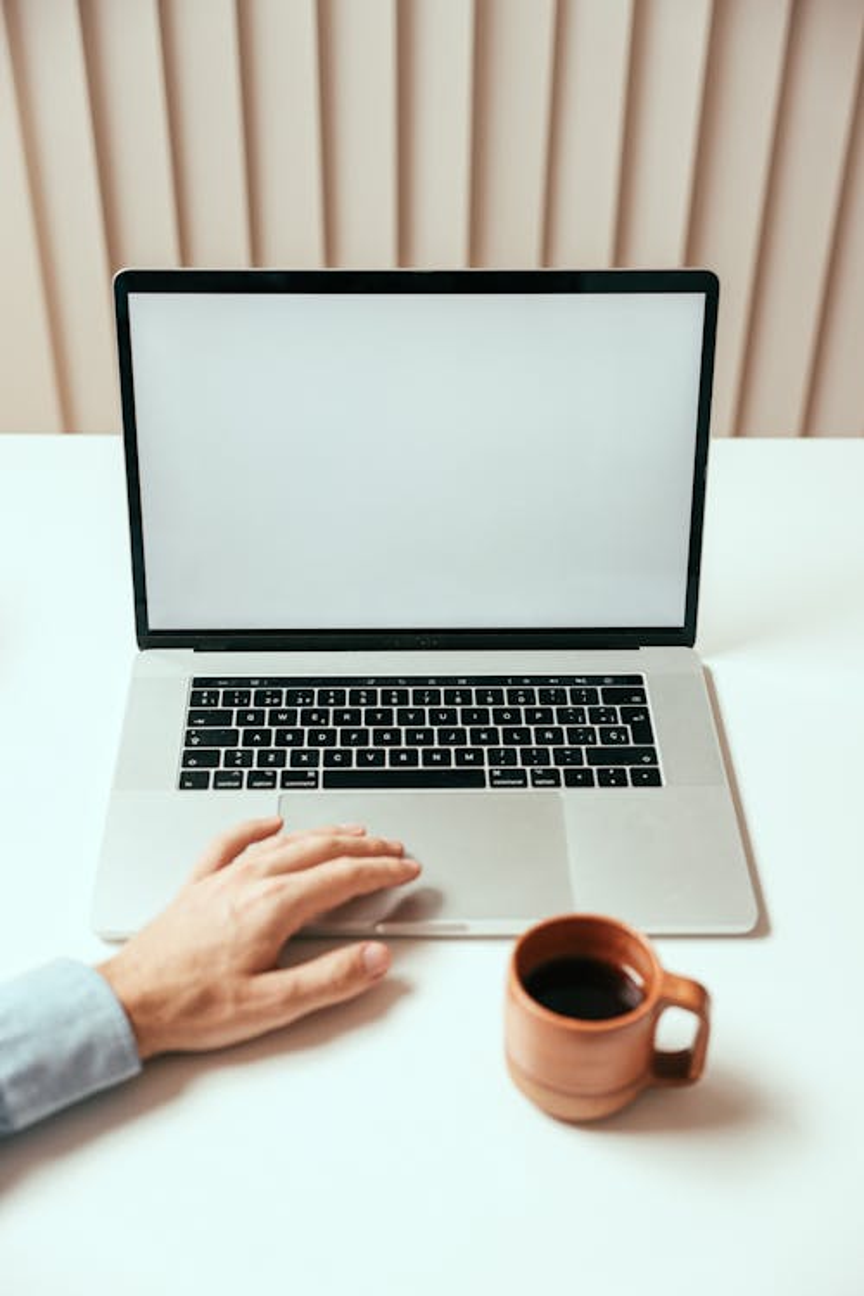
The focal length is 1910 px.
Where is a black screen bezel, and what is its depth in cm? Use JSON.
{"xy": [415, 285], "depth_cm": 111.3}
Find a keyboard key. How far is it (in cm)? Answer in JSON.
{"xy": [403, 778], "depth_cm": 108.8}
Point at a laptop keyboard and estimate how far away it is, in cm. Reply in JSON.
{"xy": [420, 735], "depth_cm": 111.6}
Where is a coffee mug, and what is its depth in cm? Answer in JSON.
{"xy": [593, 1016], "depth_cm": 92.1}
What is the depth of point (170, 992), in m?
0.951
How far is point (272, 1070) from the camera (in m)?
0.949
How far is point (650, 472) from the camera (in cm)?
115.3
